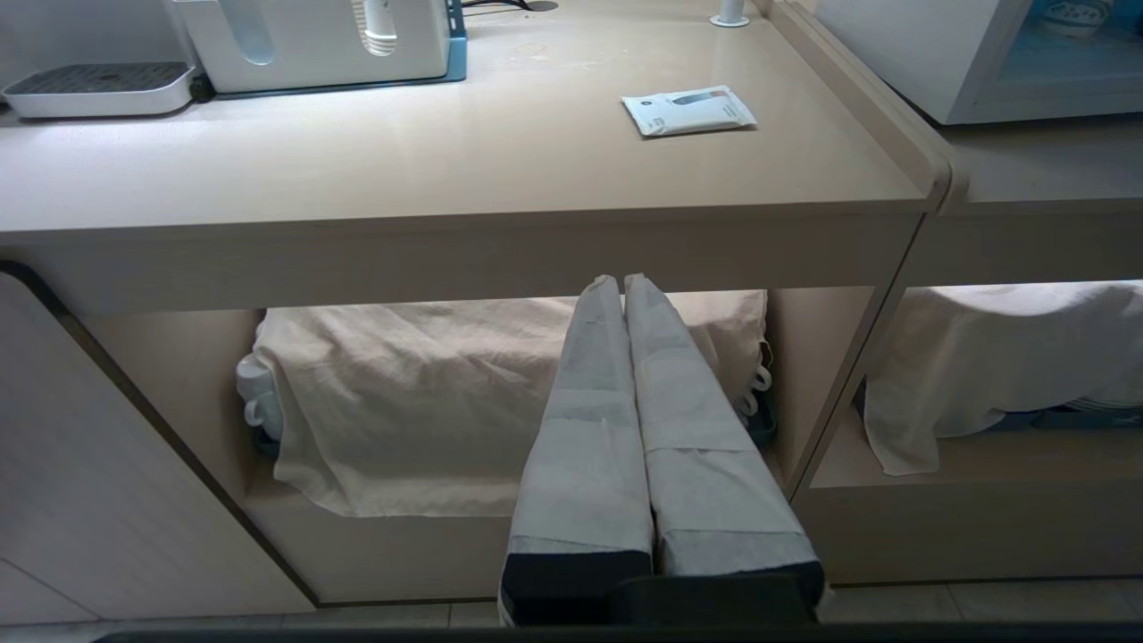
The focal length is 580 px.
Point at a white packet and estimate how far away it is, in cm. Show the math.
Location: (700, 110)
Edge pixels: (632, 117), (744, 105)
Size in the image = sqrt((744 - 632)^2 + (117 - 105)^2) = 113 px
True size: about 12.3 cm
Depth = focal length * true size / size in the image = 580 * 12.3 / 113 = 63.1 cm
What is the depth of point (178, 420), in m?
0.73
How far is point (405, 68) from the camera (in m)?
0.70
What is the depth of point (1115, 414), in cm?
90.0
